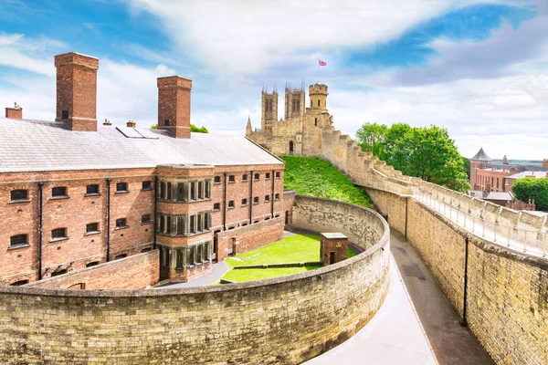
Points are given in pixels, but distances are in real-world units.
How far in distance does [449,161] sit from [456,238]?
3208 cm

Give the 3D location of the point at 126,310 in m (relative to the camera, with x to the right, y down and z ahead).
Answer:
(-4.67, 4.07, 11.93)

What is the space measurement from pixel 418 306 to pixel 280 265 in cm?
918

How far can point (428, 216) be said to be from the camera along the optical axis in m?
26.5

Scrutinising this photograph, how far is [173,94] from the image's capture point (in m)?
30.1

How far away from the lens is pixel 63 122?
76.4 ft

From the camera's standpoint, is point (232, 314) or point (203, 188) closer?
point (232, 314)

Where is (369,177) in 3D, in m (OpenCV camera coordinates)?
(11.22, -0.59, 44.25)

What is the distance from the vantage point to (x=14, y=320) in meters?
11.8

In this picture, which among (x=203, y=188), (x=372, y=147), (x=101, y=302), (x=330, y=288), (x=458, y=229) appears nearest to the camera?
(x=101, y=302)

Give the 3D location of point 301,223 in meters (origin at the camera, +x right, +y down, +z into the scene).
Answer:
(2.92, 4.26, 39.47)

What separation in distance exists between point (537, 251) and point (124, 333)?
46.4ft

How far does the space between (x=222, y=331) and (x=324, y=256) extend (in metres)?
13.5

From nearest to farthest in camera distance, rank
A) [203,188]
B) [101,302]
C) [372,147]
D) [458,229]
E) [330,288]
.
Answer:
[101,302]
[330,288]
[458,229]
[203,188]
[372,147]

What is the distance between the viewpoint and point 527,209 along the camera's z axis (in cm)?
5031

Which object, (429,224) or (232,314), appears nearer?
(232,314)

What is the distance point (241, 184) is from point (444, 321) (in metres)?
18.0

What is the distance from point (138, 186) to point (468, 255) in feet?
59.7

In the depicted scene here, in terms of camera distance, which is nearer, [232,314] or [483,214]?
[232,314]

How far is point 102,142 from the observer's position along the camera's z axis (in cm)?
2311

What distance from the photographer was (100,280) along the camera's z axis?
61.4 feet

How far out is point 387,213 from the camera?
39875 millimetres

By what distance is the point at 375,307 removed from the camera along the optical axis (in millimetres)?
18797
